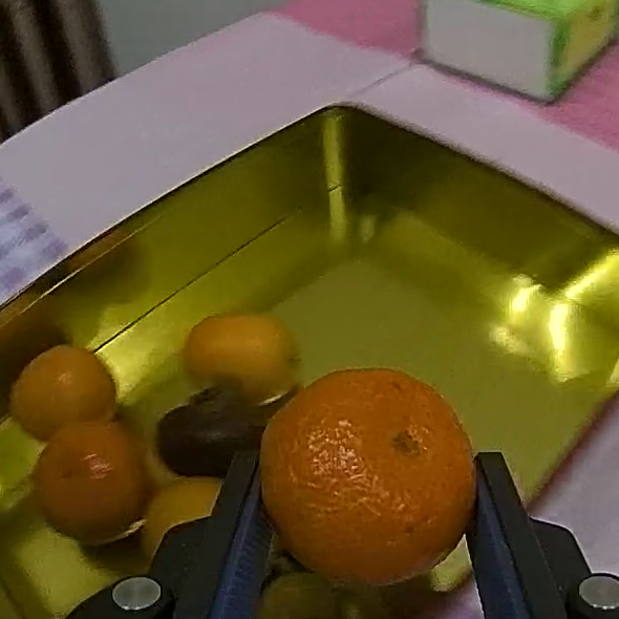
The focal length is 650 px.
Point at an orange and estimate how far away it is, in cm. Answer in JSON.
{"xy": [368, 466], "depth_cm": 10.2}
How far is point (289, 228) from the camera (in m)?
0.297
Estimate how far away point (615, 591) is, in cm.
7.5
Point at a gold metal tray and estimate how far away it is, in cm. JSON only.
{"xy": [391, 249], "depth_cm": 28.6}
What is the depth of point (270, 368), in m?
0.219
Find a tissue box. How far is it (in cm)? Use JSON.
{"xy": [519, 16], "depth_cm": 34.2}
